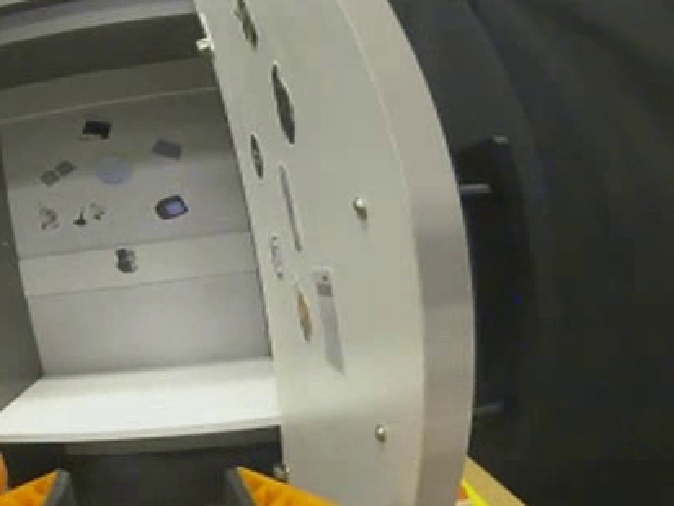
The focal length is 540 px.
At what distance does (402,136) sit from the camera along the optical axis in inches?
5.62

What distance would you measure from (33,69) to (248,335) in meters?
0.644

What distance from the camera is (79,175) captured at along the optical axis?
0.811 metres

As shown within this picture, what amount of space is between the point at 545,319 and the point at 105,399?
986mm

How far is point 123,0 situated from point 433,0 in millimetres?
907

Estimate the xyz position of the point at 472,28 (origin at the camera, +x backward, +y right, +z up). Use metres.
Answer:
(-1.188, 0.395, 0.623)

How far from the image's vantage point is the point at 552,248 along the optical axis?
1170 mm

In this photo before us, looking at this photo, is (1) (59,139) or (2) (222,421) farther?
(1) (59,139)

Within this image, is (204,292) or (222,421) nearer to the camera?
(222,421)

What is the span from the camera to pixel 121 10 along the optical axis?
52.6 cm

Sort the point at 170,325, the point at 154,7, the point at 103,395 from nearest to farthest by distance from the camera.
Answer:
the point at 154,7 < the point at 103,395 < the point at 170,325

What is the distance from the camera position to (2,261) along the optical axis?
2.275 feet

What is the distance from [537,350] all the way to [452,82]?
71.4 cm

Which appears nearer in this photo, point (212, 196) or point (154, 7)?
point (154, 7)

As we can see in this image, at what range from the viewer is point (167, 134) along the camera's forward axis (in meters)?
0.869

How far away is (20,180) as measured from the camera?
769 millimetres

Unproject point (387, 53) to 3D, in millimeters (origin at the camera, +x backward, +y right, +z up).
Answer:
(-144, 19, 65)

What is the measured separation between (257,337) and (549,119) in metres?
0.879

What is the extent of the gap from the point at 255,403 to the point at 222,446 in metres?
0.323

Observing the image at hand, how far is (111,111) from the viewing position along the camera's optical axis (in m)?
0.830

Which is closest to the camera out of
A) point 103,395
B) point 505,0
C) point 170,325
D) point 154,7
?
point 154,7

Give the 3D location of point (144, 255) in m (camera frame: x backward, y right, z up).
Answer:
(-0.858, -0.333, -0.004)

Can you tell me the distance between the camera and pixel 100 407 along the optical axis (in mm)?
647
